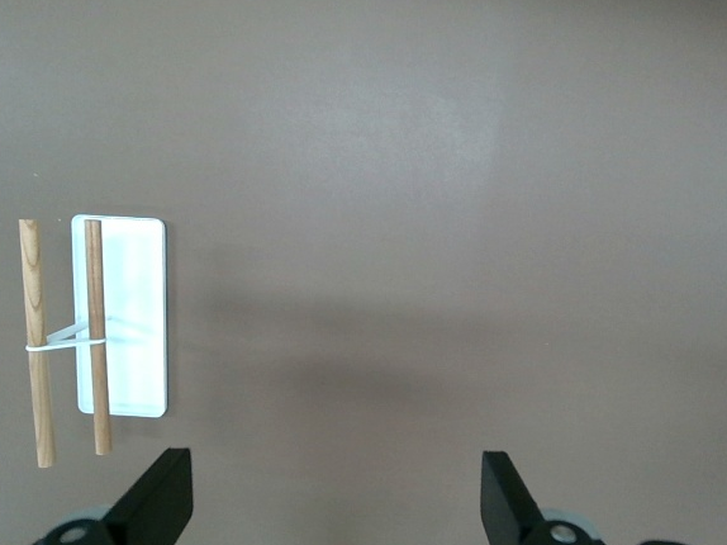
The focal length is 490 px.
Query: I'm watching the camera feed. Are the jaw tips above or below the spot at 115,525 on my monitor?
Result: above
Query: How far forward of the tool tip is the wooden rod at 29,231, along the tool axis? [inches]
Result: ~9.7 in
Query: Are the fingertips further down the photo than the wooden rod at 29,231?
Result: yes
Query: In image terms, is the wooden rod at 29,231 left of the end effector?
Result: yes
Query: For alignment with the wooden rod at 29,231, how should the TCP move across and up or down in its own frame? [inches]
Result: left 10.7 in / up 3.1 in
